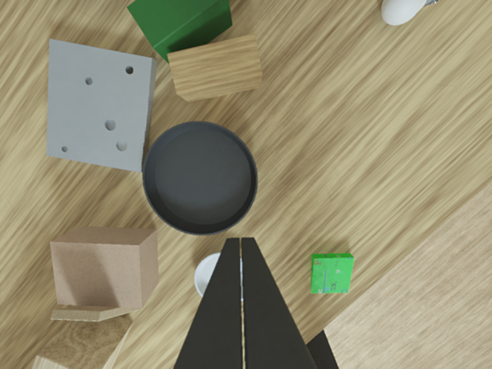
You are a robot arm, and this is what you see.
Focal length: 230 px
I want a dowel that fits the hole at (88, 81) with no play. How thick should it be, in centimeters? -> 0.8
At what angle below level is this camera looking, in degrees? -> 80
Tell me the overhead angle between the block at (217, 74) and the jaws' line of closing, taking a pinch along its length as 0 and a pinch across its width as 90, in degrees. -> 10
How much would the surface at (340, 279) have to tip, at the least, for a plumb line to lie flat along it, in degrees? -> 78
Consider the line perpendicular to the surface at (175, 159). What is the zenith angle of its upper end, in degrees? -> 0
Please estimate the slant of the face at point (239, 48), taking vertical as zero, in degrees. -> 90
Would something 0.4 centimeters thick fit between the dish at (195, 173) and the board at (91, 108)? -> yes
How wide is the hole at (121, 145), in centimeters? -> 1.2
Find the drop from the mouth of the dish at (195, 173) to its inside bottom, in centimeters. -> 1.5
